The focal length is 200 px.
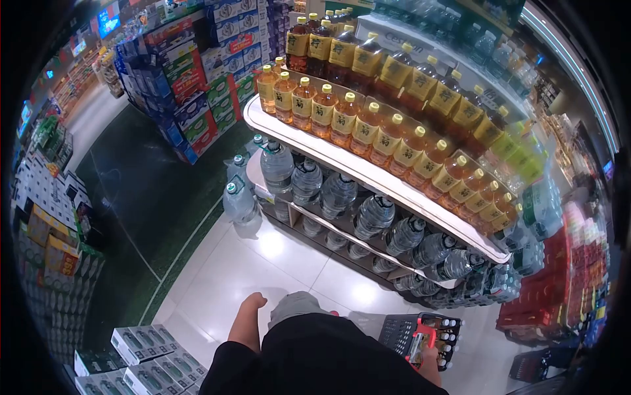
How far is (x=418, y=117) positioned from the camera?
1.887 ft

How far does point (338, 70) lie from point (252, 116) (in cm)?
42.3

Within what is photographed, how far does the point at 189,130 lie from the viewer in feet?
4.946

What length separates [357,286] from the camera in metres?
1.437

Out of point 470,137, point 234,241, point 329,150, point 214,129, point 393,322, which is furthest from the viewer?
point 214,129

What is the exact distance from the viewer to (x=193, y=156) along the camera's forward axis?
5.444 ft

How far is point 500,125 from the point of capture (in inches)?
15.51

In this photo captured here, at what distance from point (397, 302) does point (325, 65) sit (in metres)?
1.619

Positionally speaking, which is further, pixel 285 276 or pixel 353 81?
pixel 285 276

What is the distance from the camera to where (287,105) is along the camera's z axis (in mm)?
698

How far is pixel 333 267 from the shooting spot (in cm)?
149.4

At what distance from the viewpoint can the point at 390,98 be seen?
1.912 feet

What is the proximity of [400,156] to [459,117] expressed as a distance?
0.253 m

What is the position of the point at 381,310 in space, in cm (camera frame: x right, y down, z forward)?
(47.7, 85.8, 135.6)

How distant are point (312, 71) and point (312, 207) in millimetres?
686

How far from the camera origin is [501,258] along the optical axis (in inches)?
24.63

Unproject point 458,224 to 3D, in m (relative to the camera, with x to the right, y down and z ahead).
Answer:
(0.550, 0.096, 0.663)

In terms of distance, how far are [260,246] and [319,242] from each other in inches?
18.09

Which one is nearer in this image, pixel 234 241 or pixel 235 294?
pixel 235 294

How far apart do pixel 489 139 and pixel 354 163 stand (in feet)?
1.616

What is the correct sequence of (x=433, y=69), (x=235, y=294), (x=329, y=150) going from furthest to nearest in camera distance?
(x=235, y=294) → (x=329, y=150) → (x=433, y=69)

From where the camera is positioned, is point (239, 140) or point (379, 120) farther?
point (239, 140)

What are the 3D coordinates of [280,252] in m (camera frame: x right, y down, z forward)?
(-0.304, 0.404, 1.490)
